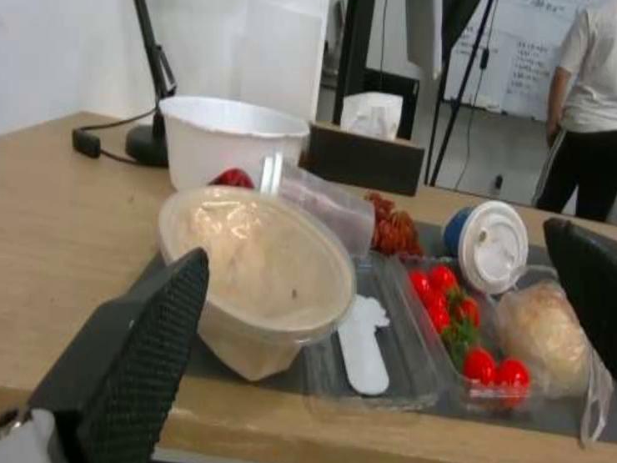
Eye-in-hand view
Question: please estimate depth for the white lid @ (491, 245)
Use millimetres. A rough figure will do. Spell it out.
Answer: Four hundred fifty-four millimetres

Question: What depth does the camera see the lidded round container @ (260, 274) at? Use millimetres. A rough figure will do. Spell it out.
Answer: Three hundred seventy-six millimetres

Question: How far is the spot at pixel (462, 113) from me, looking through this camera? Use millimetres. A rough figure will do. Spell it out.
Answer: Two thousand eight hundred one millimetres

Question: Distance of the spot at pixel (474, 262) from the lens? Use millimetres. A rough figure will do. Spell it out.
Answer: Four hundred fifty-six millimetres

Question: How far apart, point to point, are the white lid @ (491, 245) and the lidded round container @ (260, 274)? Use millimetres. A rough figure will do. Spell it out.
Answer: Two hundred sixty-eight millimetres

